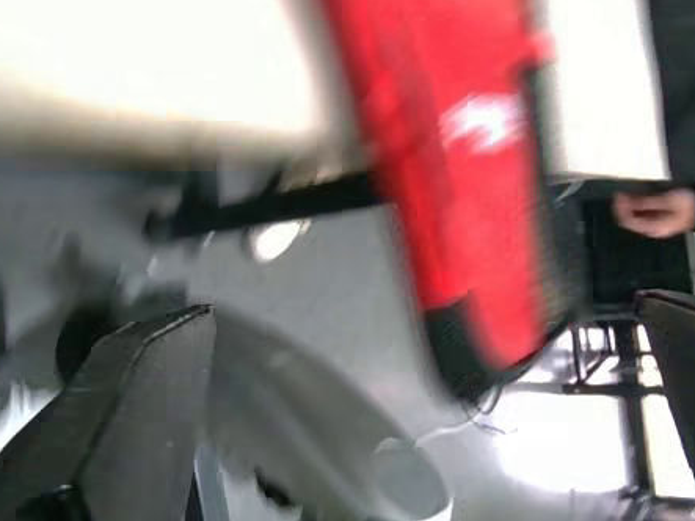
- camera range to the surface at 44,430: 6.7 cm.
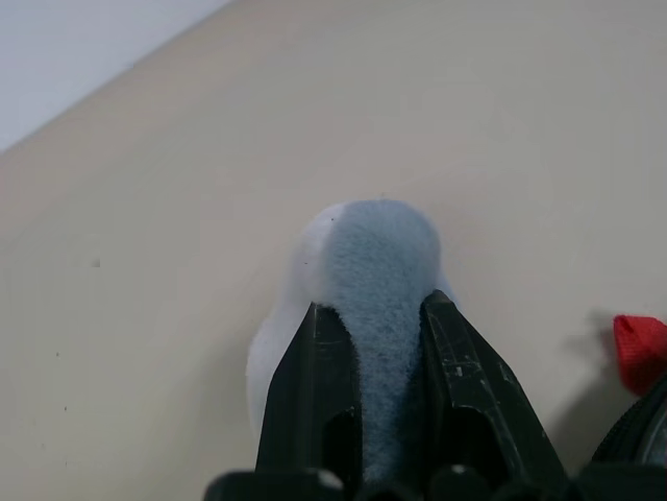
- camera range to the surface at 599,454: 11.9 cm.
